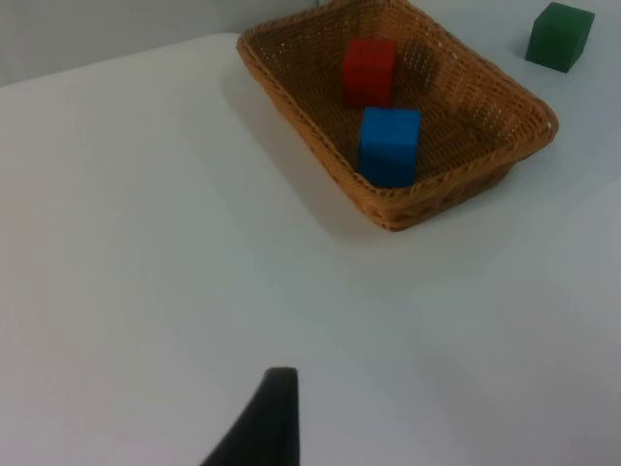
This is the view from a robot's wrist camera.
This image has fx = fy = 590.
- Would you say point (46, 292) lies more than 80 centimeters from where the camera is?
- no
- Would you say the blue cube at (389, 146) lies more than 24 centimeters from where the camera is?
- yes
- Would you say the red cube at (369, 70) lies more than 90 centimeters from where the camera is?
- no
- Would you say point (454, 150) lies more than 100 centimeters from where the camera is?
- no
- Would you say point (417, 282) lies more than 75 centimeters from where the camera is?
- no
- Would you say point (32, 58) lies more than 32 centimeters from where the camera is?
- yes
